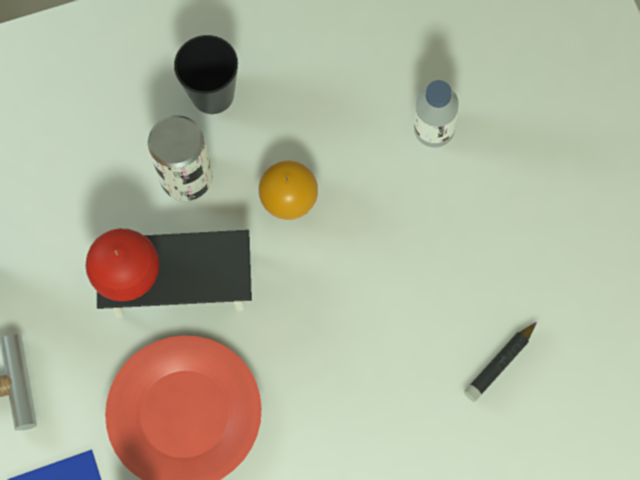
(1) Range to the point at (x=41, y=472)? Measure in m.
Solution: 1.77 m.
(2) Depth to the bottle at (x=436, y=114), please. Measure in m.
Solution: 1.81 m.
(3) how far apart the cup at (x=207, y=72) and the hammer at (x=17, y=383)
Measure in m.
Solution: 0.45 m.
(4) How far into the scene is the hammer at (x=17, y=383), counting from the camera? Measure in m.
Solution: 1.78 m.
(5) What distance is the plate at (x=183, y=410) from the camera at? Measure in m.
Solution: 1.79 m.
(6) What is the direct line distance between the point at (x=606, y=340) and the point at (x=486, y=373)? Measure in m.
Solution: 0.15 m.
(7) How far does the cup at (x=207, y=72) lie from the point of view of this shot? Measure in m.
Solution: 1.92 m.
